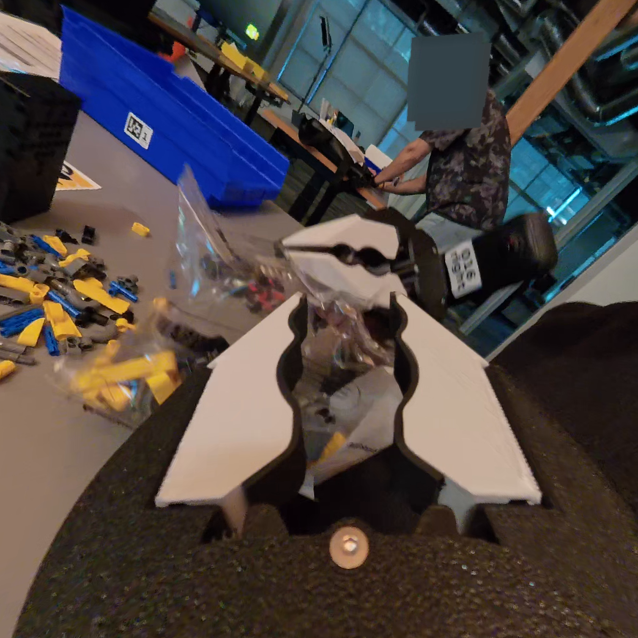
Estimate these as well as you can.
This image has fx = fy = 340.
Operator: Measure the black box at pixel (20, 152) to the surface at (342, 209), straight line. Use mm. Answer in a sentence.
Robot: The estimated distance from the surface at (342, 209) to the black box at pixel (20, 152) is 4774 mm.
Operator: Measure the grey table at pixel (12, 473) to the long blue bin at pixel (165, 130), straight line. Use mm. Answer in a sentence.
Robot: The estimated distance from the long blue bin at pixel (165, 130) to the grey table at pixel (12, 473) is 478 mm.
Operator: Measure the surface at (551, 449) to the person at pixel (468, 170), straight line. Use mm. Answer in a sentence.
Robot: The estimated distance from the person at pixel (468, 170) to the surface at (551, 449) is 1968 mm.
Operator: Measure the surface at (392, 210) to the surface at (550, 111), straight line. Use mm. Answer in a sentence.
Robot: The estimated distance from the surface at (550, 111) to the surface at (392, 210) is 5708 mm.
Operator: Measure the surface at (66, 441) to the surface at (196, 428), straight line. Use mm. Answer in a sentence.
Robot: The estimated distance from the surface at (196, 428) to the surface at (66, 441) is 171 mm.
Operator: Find the distance between the black box at pixel (20, 152) and the camera. Use mm. Answer in a sentence.
Robot: The distance between the lens and the black box at pixel (20, 152) is 265 mm.
Operator: What distance is the surface at (493, 6) from the camera at, in mm? Answer in a sentence.
Robot: The depth at the surface at (493, 6) is 3992 mm.
